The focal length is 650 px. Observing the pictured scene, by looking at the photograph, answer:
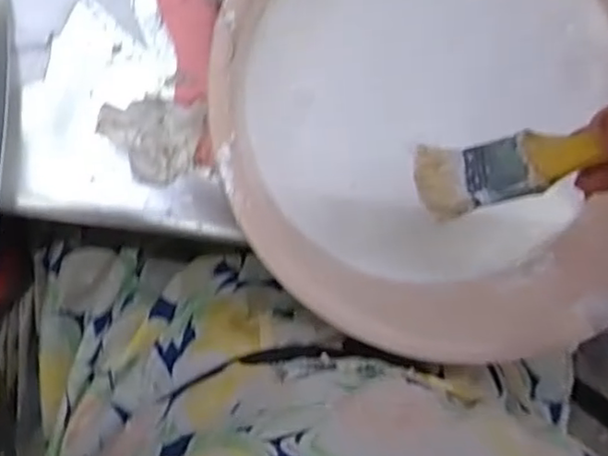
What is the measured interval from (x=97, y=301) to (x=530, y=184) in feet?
1.127

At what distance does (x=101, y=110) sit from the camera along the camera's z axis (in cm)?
46.1

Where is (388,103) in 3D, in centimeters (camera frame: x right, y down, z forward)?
(5.8, -9.3, 48.8)

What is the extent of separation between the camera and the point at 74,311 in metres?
0.531

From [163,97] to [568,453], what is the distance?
32.3 cm

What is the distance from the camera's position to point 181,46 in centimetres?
46.9

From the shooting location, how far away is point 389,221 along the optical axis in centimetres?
48.1

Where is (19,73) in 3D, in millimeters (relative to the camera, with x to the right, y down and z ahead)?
(-212, -115, 442)

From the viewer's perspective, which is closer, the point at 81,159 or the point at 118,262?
the point at 81,159

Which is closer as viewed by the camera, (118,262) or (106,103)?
(106,103)

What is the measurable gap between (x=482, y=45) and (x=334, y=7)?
11.2cm

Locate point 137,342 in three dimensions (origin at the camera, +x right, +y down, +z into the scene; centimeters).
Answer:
(-13.4, 8.8, 50.7)

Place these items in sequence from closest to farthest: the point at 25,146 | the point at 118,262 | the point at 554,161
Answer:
the point at 554,161 → the point at 25,146 → the point at 118,262

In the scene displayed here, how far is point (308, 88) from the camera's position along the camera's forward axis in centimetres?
46.2

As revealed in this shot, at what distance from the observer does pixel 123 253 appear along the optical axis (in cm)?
55.1

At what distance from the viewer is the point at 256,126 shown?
17.50 inches

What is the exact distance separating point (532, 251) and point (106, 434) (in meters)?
0.330

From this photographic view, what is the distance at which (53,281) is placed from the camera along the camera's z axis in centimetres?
53.9

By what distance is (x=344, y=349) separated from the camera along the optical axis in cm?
46.8

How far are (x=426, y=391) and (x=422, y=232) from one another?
0.123 m

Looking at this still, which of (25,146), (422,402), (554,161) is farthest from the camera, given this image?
(25,146)

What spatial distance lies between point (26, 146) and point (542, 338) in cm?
36.9

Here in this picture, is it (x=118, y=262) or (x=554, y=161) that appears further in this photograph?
(x=118, y=262)
